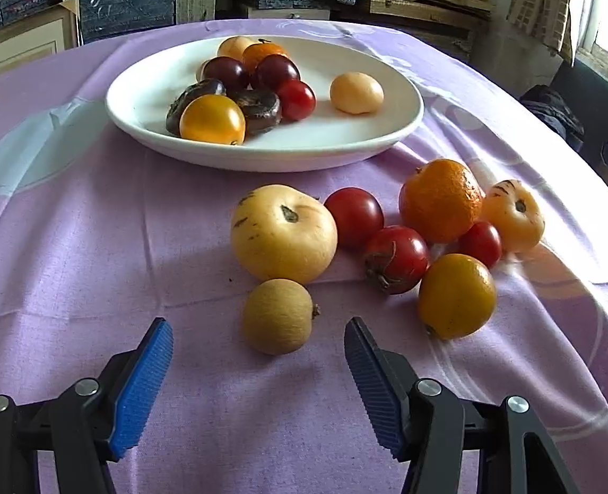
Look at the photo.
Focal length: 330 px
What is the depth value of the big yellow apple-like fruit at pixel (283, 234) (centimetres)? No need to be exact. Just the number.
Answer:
13
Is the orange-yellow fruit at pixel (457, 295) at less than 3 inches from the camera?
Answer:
Nope.
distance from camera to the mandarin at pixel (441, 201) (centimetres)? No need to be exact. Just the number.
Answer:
15
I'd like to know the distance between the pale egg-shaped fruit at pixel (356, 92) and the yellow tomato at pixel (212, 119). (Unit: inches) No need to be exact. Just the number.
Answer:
5
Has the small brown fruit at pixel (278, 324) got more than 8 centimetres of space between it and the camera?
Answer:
Yep.
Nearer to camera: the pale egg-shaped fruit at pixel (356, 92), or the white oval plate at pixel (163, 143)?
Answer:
white oval plate
